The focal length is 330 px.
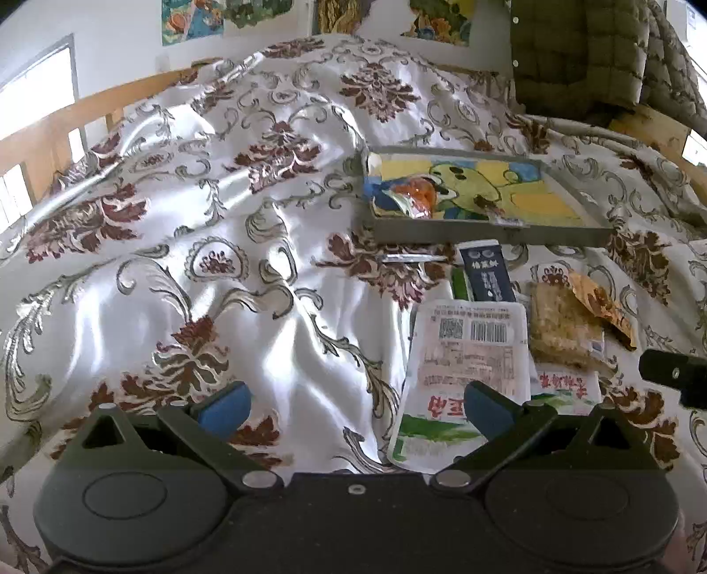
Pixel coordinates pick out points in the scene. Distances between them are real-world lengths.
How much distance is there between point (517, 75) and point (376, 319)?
0.891 metres

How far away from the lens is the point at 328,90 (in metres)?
0.574

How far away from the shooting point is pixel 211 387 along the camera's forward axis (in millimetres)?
219

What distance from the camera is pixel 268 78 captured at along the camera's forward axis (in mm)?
585

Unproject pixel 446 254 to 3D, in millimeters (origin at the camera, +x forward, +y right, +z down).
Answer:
(383, 106, -61)

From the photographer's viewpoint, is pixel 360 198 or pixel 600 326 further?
pixel 360 198

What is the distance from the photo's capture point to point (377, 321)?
27.9cm

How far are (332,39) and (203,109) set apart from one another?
1.360 feet

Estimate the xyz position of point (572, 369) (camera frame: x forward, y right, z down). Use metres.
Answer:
(0.244, 0.189, 0.057)

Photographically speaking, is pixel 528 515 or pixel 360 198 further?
pixel 360 198

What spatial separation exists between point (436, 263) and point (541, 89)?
0.725m

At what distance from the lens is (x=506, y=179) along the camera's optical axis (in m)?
0.527

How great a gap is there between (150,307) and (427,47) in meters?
1.153

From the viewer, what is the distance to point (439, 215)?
43.1 centimetres

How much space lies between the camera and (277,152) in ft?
1.652

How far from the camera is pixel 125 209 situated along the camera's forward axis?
0.292 m

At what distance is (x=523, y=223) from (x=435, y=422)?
27.2 cm

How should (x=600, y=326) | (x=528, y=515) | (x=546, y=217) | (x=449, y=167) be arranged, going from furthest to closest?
(x=449, y=167), (x=546, y=217), (x=600, y=326), (x=528, y=515)

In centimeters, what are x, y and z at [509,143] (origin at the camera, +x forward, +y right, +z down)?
(57.9, 31.7, -33.8)

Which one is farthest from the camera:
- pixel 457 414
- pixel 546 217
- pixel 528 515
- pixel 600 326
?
pixel 546 217

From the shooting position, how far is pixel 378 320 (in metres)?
0.280

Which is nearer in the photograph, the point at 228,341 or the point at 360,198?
the point at 228,341

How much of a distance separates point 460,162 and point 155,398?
0.583 m
